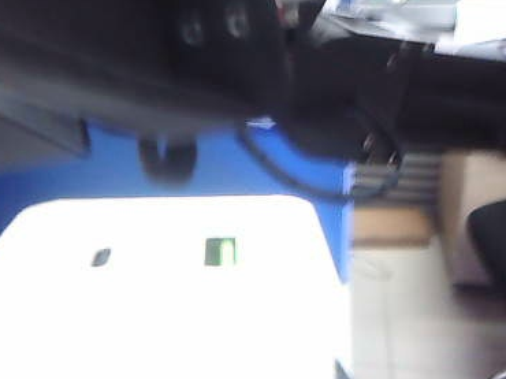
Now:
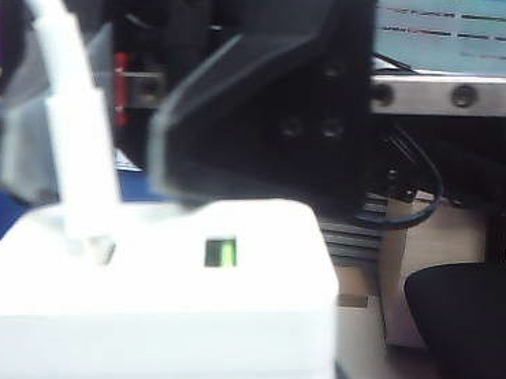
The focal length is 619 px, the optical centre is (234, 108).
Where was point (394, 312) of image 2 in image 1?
[457, 250]
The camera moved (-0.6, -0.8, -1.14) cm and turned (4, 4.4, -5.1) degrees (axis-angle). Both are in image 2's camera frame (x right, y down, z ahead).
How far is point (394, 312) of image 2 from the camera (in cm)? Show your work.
Same point in image 1: (457, 250)
Lens distortion: small
Corrected for the turn = (457, 250) rotated by (-4, -4.4, 5.1) degrees = (393, 310)
Disparity in y = 310 - 312 = -2 px, too small to triangulate
Depth: about 211.3 cm
